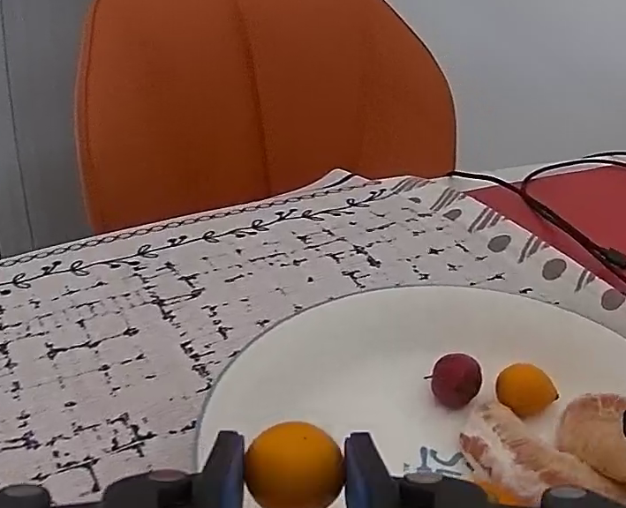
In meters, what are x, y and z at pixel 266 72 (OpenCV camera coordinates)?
(-0.055, -0.216, 0.762)

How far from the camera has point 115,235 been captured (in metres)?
0.44

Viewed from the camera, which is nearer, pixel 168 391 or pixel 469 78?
pixel 168 391

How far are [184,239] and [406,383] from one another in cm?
20.4

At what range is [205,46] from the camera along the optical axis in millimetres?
699

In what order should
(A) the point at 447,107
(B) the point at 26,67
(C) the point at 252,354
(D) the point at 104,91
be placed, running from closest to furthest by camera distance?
(C) the point at 252,354, (D) the point at 104,91, (A) the point at 447,107, (B) the point at 26,67

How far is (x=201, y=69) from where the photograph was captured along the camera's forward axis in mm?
694

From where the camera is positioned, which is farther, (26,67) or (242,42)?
(26,67)

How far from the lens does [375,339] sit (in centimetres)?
29.9

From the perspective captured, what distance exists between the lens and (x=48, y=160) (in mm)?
1546

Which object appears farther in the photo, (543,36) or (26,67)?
(26,67)

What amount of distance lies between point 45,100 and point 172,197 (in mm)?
1022

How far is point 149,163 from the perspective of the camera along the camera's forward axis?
63.3 centimetres

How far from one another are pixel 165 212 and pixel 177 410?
1.286ft

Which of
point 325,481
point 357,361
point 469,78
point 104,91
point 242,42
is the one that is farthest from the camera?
point 469,78

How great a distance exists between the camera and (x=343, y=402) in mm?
278

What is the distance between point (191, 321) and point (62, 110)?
1359 mm

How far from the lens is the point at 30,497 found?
8.8cm

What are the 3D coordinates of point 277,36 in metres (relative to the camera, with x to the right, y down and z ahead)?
(-0.041, -0.262, 0.760)

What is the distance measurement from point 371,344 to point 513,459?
88 mm

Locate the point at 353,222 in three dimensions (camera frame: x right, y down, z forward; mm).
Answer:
(28, -22, 457)

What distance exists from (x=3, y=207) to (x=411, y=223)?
1.38 meters

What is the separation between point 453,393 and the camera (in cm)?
28.0
